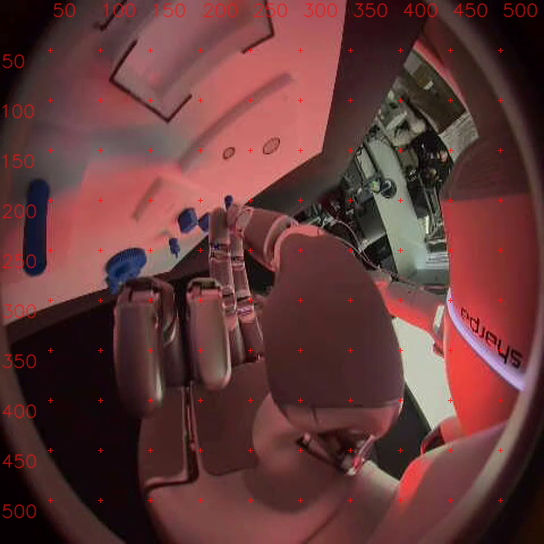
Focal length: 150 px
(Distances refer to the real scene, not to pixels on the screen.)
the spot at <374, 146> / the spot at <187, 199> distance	3160 millimetres
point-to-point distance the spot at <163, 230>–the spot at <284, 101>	186 millimetres
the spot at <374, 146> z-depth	1973 millimetres
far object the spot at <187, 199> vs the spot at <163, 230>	the spot at <163, 230>
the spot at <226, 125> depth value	96 millimetres
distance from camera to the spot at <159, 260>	247 millimetres
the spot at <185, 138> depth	89 millimetres
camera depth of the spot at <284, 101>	102 millimetres
